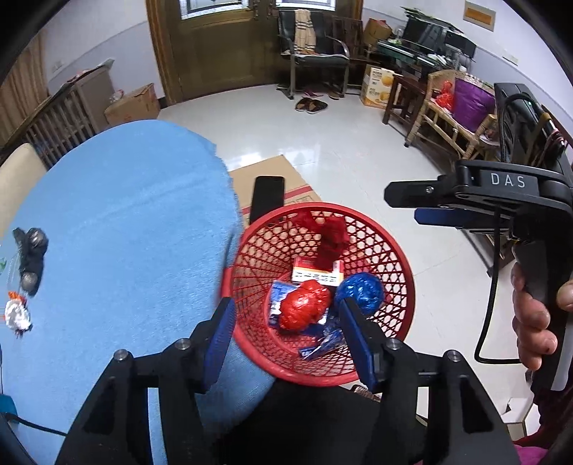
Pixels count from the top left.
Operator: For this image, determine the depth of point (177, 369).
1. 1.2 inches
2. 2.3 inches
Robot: 2
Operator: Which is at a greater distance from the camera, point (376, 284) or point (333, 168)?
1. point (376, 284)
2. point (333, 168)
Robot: 2
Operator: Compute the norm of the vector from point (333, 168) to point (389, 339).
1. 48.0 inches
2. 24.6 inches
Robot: 1
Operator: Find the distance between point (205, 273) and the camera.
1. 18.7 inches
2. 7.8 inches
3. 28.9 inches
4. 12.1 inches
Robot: 2
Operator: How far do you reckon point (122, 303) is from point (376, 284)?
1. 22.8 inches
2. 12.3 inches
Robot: 2
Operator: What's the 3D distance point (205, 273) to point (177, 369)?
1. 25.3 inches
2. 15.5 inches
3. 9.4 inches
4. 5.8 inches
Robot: 4
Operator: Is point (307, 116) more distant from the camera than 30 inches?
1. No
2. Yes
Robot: 2
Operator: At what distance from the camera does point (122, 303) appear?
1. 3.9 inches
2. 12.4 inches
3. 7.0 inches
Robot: 3
